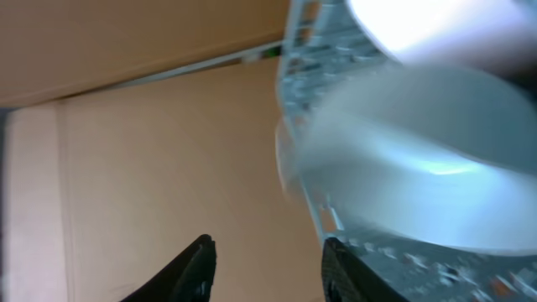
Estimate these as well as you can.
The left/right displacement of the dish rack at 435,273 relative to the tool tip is 188 millimetres right.
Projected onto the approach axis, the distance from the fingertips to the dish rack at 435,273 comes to 143 millimetres.
